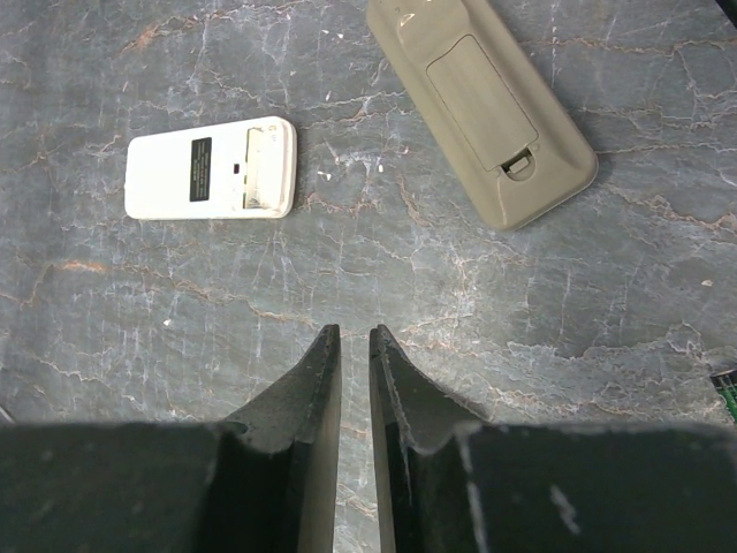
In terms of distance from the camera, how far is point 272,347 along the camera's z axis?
28.1 centimetres

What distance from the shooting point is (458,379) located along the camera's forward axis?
228mm

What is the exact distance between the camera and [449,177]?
23.2 cm

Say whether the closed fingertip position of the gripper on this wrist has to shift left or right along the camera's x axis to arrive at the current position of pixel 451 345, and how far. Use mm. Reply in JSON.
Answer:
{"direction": "right", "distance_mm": 42}

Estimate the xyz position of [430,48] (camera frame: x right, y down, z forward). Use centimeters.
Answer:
(2.7, -9.8, 21.5)

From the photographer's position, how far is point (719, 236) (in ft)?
0.594

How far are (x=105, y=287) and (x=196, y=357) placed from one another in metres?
0.106

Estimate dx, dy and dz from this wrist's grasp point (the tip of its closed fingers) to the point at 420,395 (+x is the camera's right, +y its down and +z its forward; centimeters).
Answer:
(1.4, 0.5, -5.8)

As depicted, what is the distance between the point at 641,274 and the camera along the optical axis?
0.193m

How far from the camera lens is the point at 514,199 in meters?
0.197

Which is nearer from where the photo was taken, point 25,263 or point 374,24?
point 374,24

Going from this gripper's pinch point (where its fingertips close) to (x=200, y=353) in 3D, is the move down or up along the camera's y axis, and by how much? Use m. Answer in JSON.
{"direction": "down", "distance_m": 0.031}

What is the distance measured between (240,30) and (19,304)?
12.07 inches

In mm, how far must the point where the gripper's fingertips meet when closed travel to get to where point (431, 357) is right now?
93

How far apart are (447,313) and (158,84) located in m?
0.256

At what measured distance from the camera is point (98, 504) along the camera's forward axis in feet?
0.101

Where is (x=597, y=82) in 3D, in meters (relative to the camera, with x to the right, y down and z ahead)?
(0.093, -0.079, 0.202)

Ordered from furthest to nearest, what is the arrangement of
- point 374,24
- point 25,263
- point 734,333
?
1. point 25,263
2. point 374,24
3. point 734,333

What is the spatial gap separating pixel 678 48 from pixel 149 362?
335 mm

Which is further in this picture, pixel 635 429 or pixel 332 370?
pixel 332 370

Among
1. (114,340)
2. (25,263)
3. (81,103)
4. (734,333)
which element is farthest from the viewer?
(25,263)

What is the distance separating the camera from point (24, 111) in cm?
42.3

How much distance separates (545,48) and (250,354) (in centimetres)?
21.7

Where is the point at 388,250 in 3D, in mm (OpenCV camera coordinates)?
(10, -13, 246)

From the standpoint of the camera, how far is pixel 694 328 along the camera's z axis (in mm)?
184

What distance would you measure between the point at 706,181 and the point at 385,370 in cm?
15.4

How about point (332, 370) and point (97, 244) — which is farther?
point (97, 244)
